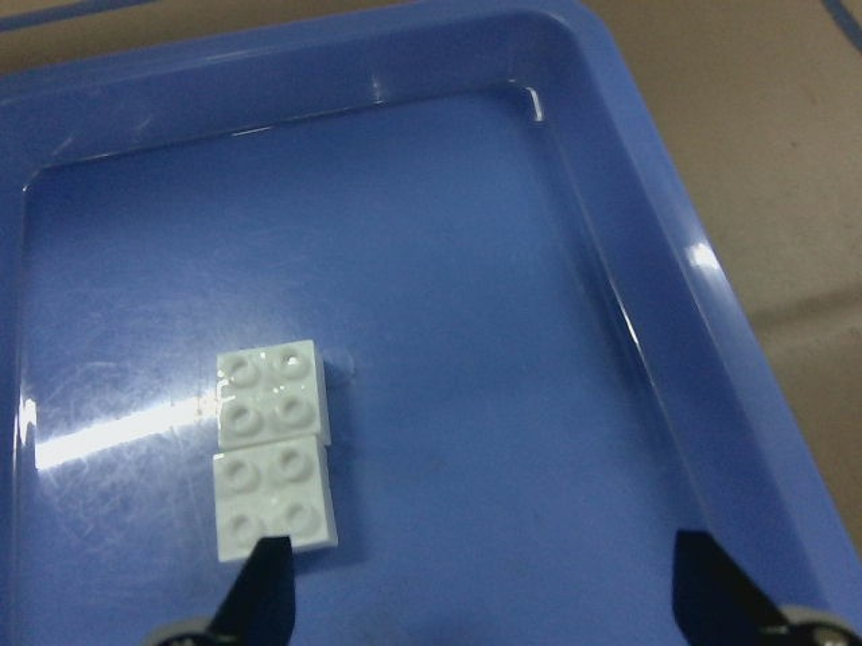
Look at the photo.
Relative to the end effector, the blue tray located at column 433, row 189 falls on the left.
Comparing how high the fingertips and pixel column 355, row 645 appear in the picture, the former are higher.
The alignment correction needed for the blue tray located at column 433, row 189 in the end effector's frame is 1 cm left and 10 cm up.
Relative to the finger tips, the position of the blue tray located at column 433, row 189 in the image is higher.
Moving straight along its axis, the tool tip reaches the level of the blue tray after 11 cm.
